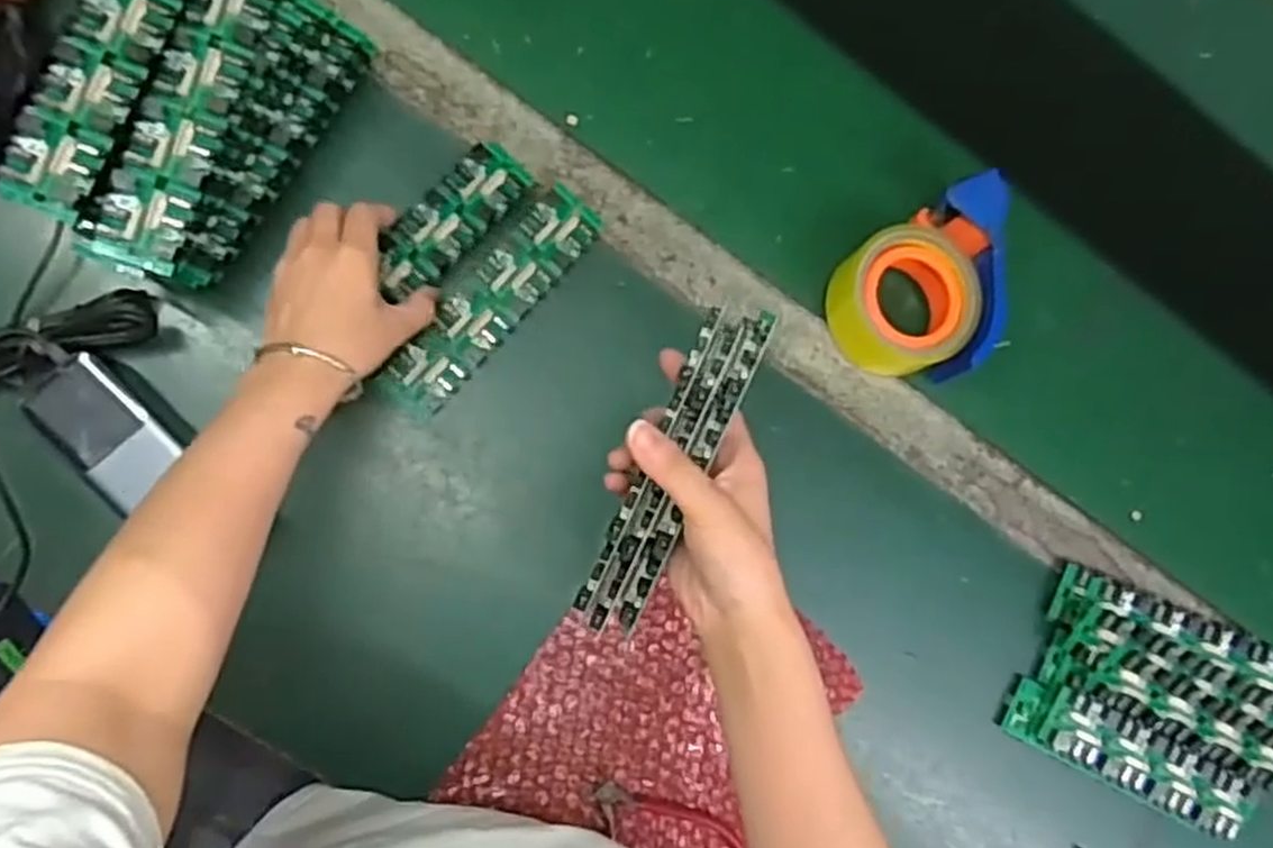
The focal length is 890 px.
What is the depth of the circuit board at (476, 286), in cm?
59.7
